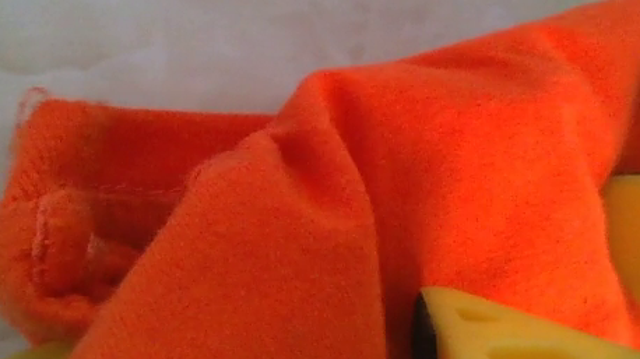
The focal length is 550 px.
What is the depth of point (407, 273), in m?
0.083
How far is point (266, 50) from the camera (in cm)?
12.1
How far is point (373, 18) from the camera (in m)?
0.138
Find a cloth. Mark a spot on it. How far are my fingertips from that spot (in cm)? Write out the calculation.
Where the fingertips would meet: pixel (336, 311), depth ≈ 9.4 cm
Cloth: pixel (234, 266), depth ≈ 6.4 cm
Forward = object depth - fingertip depth = 6.4 - 9.4 = -3.0 cm
Right of the fingertips ≈ -1.2 cm
Down from the fingertips ≈ -1.6 cm
Total distance = √(forward² + right² + down²) = √((-3.0)² + (-1.2)² + (-1.6)²) = 3.6 cm
